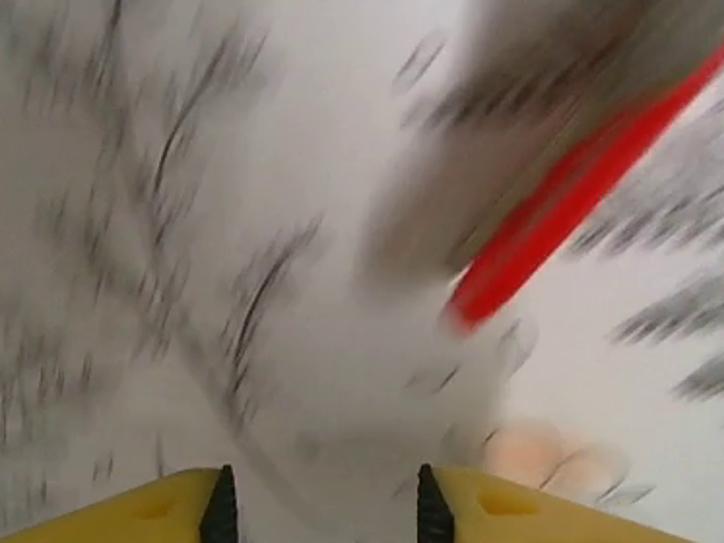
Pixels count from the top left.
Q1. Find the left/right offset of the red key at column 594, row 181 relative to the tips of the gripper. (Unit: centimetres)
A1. From here, 3.0 centimeters to the right.

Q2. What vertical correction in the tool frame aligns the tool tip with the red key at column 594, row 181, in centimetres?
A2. 3.9 centimeters up.

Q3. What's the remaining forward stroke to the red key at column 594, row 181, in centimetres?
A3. 0.9 centimeters.

